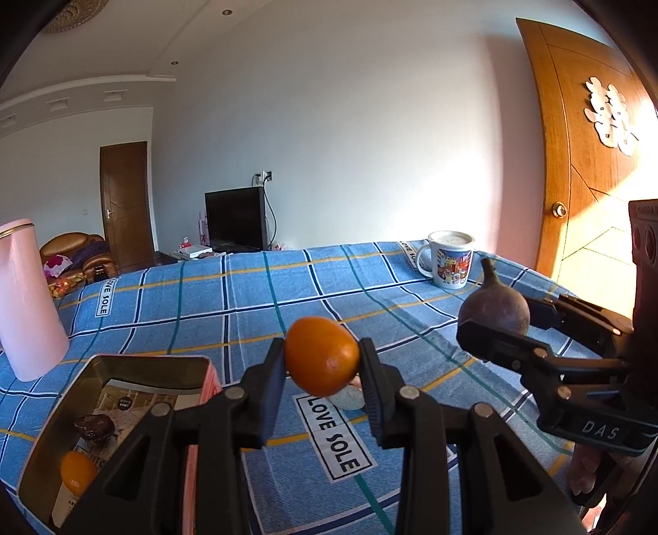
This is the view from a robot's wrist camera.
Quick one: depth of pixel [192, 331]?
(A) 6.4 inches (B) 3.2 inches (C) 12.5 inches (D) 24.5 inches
(C) 12.5 inches
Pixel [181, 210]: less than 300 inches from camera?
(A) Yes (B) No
(A) Yes
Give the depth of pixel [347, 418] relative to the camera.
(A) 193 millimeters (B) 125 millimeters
(A) 193 millimeters
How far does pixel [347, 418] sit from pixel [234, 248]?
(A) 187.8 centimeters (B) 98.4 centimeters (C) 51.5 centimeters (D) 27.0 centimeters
(A) 187.8 centimeters
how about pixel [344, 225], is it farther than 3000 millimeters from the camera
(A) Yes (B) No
(B) No
